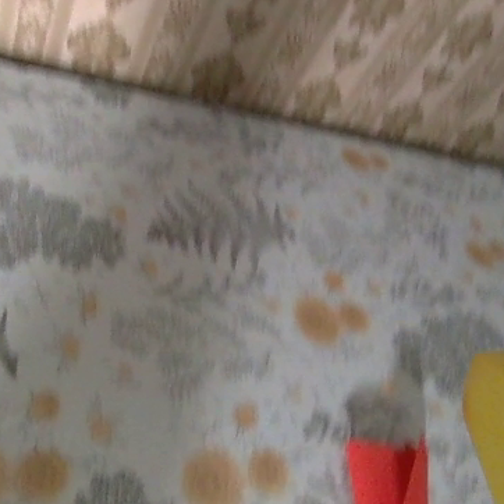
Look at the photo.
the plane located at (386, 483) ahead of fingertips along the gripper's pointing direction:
17.7 cm
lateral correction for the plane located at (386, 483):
right
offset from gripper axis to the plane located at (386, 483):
12.8 cm right / 27.5 cm down
